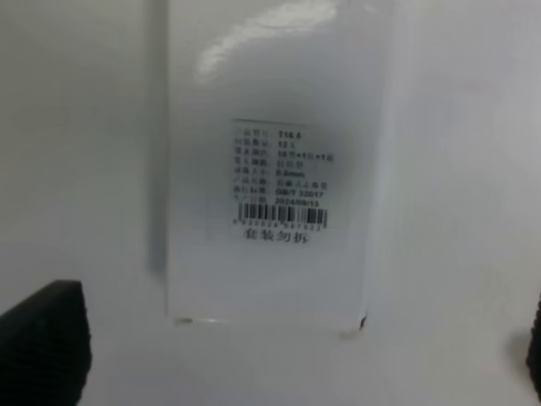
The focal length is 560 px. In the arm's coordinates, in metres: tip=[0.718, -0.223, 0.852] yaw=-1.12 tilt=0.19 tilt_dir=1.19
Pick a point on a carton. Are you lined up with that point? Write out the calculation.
Carton: at (280, 163)
Spot straight below the gripper: (337, 217)
Gap right in the image ≈ -0.019 m
Gap up in the image ≈ 0.019 m
Image right, in the arm's axes = (cos(yaw), sin(yaw)) = (cos(-1.12), sin(-1.12)) = (0.436, -0.900)
Image up, in the arm's axes = (-sin(yaw), cos(yaw)) = (0.900, 0.436)
Move = gap right × image right + gap up × image up = -0.019 × (0.436, -0.900) + 0.019 × (0.900, 0.436) = (0.009, 0.025) m
Goal = tip + move = (0.718, -0.223) + (0.009, 0.025) = (0.727, -0.198) m
Distance to move = √(0.009² + 0.025²) = 0.027 m
Lined up (within 0.02 m)? 0.027 ≥ 0.02, so no
